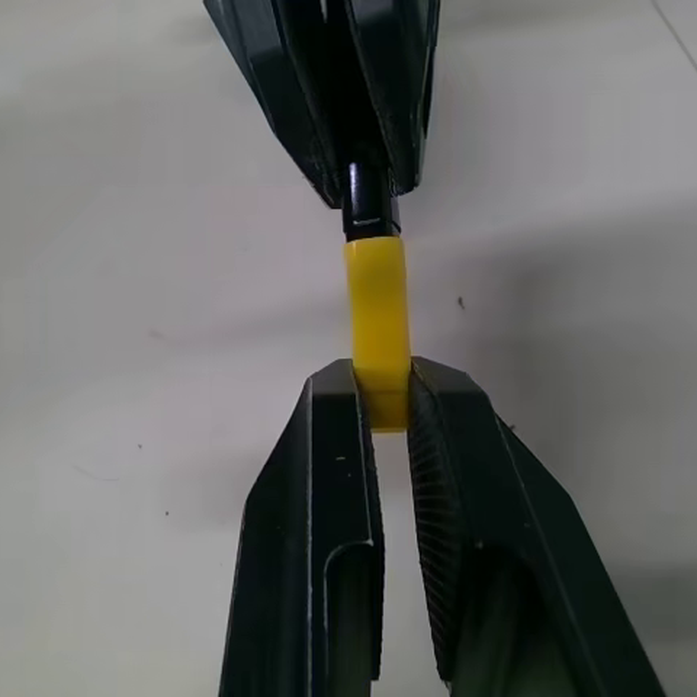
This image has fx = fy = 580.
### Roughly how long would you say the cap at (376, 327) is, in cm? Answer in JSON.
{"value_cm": 3.2}

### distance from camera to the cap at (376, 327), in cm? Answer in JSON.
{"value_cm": 9.3}

